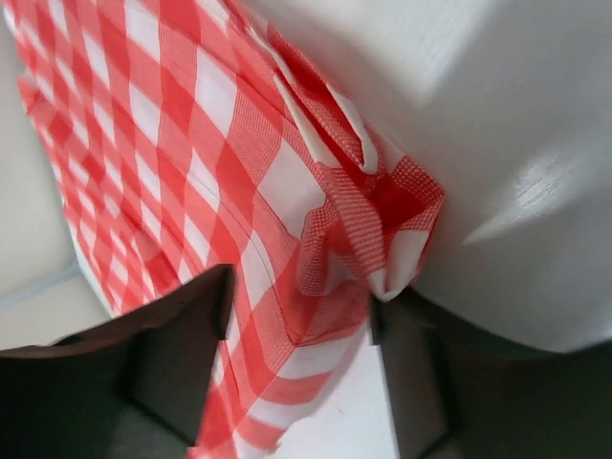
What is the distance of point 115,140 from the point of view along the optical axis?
0.307m

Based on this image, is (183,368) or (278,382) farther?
(278,382)

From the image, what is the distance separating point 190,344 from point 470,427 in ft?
0.253

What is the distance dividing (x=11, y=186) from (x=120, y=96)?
0.442m

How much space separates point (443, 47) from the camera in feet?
0.318

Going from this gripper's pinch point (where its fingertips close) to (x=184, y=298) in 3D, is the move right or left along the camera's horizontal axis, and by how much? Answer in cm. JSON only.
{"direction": "left", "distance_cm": 3.2}

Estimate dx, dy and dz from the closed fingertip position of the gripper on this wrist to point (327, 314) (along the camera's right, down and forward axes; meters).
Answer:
(0.011, 0.018, 0.009)

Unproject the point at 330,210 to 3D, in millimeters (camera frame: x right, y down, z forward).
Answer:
(6, -6, 138)

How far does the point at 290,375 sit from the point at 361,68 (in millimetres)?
142

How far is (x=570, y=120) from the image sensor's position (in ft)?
0.275

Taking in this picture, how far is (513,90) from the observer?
0.293 feet

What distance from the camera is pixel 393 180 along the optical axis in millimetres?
125

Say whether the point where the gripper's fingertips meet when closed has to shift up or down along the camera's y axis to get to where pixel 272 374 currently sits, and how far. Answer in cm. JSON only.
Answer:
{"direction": "down", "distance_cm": 5.5}

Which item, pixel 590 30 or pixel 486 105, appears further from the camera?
pixel 486 105

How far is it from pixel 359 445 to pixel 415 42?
0.216 m

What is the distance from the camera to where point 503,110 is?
9.3 cm

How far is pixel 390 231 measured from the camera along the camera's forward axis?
0.401 ft

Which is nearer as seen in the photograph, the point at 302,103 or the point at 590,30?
the point at 590,30

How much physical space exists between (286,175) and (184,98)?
0.280ft

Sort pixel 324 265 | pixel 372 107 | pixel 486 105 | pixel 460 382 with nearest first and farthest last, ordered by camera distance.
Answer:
pixel 460 382, pixel 486 105, pixel 372 107, pixel 324 265

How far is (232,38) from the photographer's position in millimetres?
151

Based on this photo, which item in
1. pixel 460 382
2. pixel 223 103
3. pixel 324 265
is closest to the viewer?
pixel 460 382

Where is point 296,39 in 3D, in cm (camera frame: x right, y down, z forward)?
(-0.6, -6.5, 13.0)

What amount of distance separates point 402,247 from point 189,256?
7.88 inches

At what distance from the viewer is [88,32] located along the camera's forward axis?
0.256 metres

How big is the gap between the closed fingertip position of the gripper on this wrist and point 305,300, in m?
0.016

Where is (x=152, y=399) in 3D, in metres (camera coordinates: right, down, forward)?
(-0.036, 0.039, 0.084)
